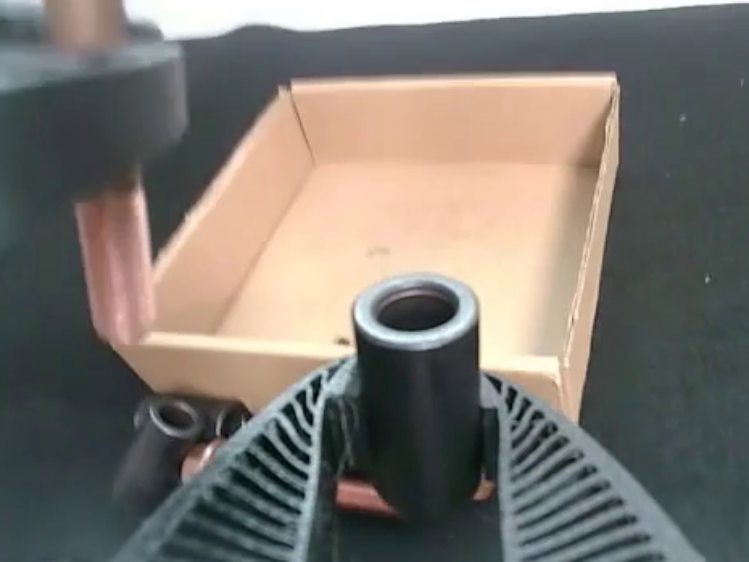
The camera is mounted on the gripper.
Prompt: What's the camera depth reading for the black sleeve?
Response: 10.8cm

Prompt: Looking at this picture, how long is the black sleeve?
Response: 4.2cm

Prompt: I'd like to know the width of the black sleeve.
Response: 1.9cm

